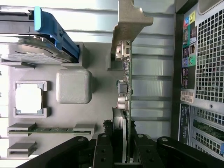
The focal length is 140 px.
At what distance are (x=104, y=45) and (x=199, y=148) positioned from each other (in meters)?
0.24

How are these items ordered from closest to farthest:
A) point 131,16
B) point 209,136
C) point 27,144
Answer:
point 131,16, point 209,136, point 27,144

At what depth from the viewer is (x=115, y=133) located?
0.396 ft

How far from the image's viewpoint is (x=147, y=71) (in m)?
0.26

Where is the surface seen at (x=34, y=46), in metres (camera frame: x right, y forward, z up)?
(-0.067, 0.119, 0.034)

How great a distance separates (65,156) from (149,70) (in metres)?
0.21

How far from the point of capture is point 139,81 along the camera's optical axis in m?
0.26

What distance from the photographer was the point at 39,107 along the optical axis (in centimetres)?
23.5

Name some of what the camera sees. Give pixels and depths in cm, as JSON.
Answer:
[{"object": "processor chip", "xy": [29, 98], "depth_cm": 23.4}, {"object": "grey stand", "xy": [109, 58], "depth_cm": 21.4}]

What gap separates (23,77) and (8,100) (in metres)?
0.06

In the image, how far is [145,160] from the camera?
76 millimetres

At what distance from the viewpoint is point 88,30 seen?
0.25m

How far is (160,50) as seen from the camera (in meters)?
0.26

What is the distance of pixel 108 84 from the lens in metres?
0.26

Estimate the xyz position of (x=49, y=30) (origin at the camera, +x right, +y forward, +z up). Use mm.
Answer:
(-46, 101, 41)

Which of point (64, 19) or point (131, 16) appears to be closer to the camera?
point (131, 16)

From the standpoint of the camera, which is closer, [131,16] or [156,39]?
[131,16]

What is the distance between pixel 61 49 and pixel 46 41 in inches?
0.88
